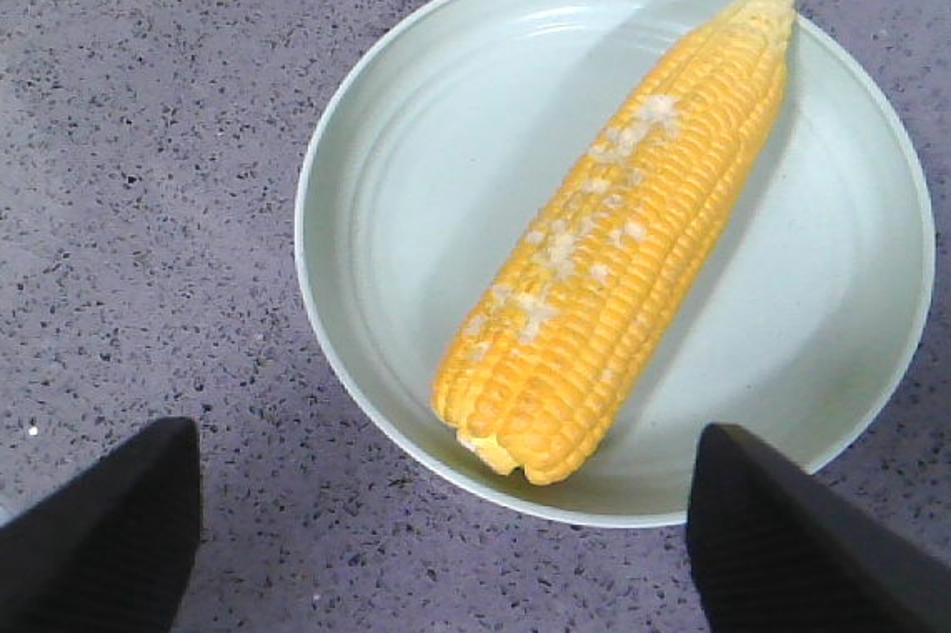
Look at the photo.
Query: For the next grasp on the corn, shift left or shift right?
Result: Right for the corn.
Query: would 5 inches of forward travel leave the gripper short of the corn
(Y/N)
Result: N.
